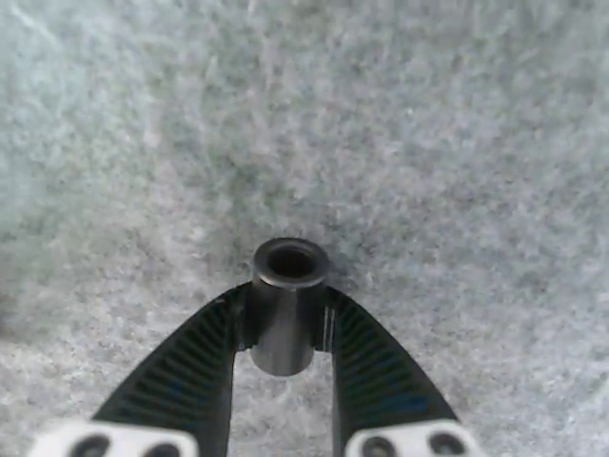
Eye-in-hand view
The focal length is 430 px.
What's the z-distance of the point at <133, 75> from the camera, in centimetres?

10.0

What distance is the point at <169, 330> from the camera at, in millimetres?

134

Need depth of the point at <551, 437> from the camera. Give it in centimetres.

15.1

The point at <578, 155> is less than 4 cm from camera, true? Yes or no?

No.

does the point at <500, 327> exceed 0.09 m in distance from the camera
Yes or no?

Yes.

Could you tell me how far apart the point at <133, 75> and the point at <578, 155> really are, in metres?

0.108

